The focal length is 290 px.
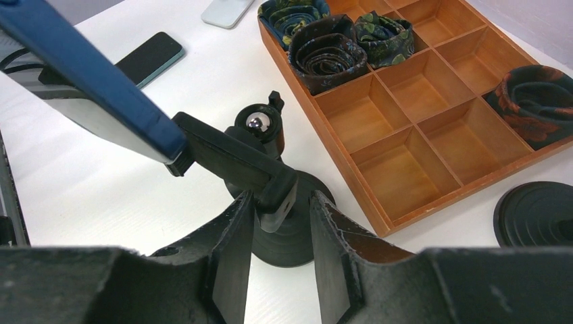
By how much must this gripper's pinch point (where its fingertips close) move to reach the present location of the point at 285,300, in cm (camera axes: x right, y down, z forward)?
(0.2, 12.6, 15.4)

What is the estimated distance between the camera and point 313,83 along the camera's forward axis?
1.121ft

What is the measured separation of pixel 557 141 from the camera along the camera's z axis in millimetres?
295

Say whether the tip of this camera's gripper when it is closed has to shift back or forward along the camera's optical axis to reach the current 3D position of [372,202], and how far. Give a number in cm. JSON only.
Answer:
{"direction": "forward", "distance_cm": 14.1}

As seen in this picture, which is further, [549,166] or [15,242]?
[15,242]

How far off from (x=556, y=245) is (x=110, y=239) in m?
0.483

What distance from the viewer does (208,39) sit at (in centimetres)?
48.1

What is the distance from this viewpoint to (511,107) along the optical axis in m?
0.293

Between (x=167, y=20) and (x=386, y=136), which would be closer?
(x=386, y=136)

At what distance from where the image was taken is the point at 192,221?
35.1 cm

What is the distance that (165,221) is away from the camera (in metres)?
0.355

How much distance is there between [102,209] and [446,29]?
1.781 feet

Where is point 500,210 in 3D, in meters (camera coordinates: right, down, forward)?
(0.231, 0.052, 0.311)

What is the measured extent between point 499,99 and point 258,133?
0.287 m

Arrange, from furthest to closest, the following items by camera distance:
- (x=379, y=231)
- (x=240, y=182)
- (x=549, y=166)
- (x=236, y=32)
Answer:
(x=236, y=32)
(x=549, y=166)
(x=379, y=231)
(x=240, y=182)

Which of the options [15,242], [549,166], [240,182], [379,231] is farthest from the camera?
[15,242]

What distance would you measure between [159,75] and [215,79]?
0.093 m

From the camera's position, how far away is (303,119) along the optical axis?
15.59 inches

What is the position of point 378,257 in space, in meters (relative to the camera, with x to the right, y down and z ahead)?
(0.022, 0.022, 0.069)

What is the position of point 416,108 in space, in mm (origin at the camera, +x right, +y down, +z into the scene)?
(172, -72, 382)

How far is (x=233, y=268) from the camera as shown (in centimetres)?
8.8

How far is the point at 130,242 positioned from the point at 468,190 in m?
0.378

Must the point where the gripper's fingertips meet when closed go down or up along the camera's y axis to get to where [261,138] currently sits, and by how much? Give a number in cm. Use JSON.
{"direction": "up", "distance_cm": 3.1}

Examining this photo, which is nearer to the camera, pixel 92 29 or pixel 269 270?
pixel 269 270

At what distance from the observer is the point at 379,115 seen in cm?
38.2

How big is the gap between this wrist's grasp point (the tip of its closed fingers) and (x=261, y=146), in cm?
2.8

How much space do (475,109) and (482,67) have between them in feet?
0.340
